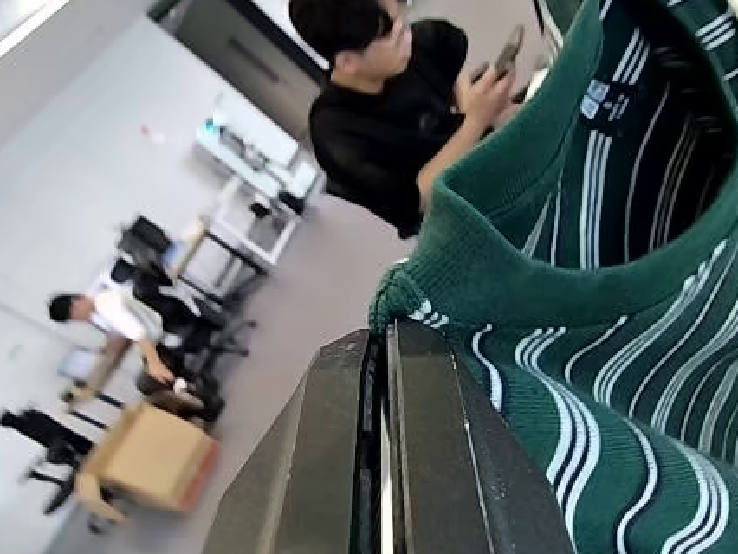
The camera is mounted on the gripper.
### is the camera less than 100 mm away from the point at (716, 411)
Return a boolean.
false

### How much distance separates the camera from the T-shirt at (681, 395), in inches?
6.5 in

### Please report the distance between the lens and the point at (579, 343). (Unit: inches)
5.0 in

